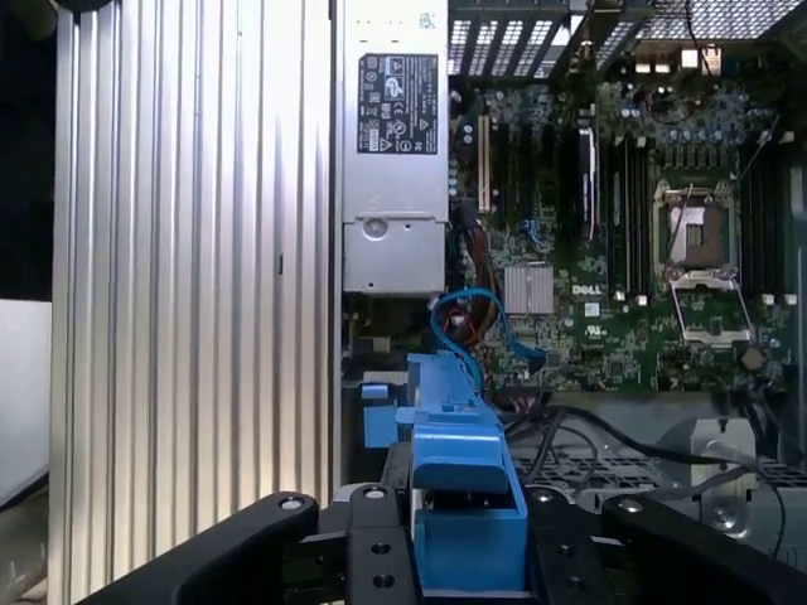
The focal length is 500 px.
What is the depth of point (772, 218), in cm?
45.1
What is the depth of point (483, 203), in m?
0.446
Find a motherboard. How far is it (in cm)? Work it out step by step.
Pixel: (643, 271)
Endpoints: (622, 83), (622, 390)
Apparent size = 390 − 83 = 307 px
Real size ≈ 28.2 cm
Depth = focal length × real size ÷ apparent size = 500 × 28.2 ÷ 307 = 45.9 cm
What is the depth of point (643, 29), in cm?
41.4
